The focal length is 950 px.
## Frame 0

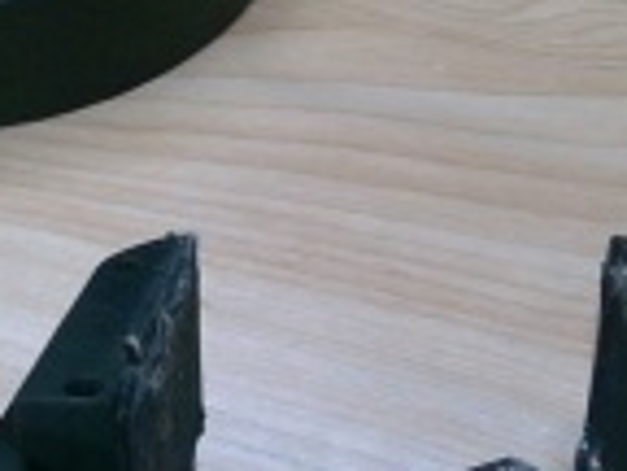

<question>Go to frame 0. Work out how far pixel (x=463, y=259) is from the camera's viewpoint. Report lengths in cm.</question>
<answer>18.1 cm</answer>
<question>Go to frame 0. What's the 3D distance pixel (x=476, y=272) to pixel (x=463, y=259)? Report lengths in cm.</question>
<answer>0.4 cm</answer>
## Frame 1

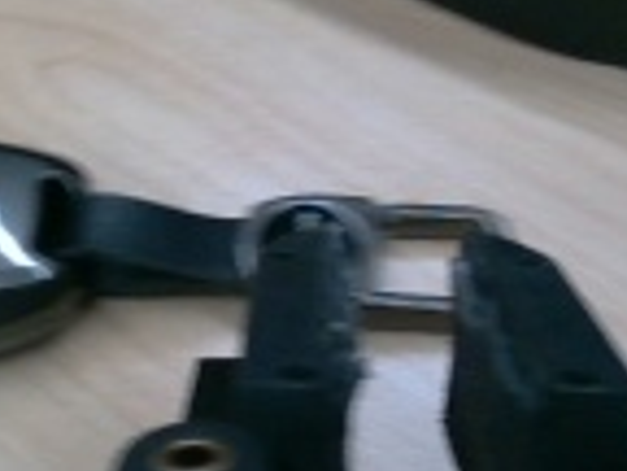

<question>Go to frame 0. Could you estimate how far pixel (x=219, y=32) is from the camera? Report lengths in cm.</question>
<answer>23.0 cm</answer>
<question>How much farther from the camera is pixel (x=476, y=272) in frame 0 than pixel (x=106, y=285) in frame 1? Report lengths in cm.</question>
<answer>3.1 cm</answer>
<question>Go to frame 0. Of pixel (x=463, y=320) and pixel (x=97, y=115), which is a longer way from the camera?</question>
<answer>Pixel (x=97, y=115)</answer>
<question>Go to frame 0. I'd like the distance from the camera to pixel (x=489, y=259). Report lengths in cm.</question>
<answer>18.1 cm</answer>
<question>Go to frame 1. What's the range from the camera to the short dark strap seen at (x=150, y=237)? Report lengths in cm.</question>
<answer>14.7 cm</answer>
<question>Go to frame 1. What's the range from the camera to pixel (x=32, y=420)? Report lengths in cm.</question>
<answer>13.8 cm</answer>
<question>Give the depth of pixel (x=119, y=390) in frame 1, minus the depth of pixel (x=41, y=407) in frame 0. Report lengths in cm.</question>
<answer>7.0 cm</answer>
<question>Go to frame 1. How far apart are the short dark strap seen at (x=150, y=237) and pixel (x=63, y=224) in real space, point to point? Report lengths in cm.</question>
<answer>1.3 cm</answer>
